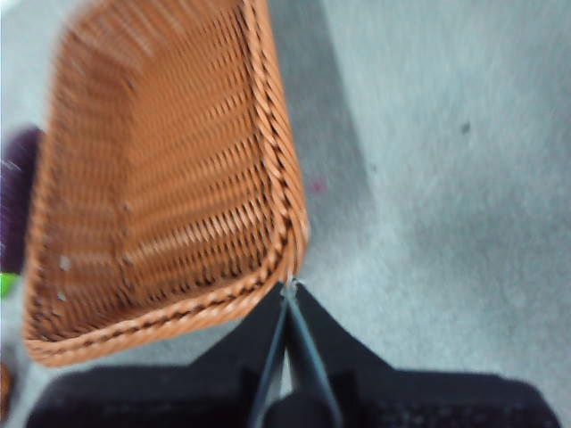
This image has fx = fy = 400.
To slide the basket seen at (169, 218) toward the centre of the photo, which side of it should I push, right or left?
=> left
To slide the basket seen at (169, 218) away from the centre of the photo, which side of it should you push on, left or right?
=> right
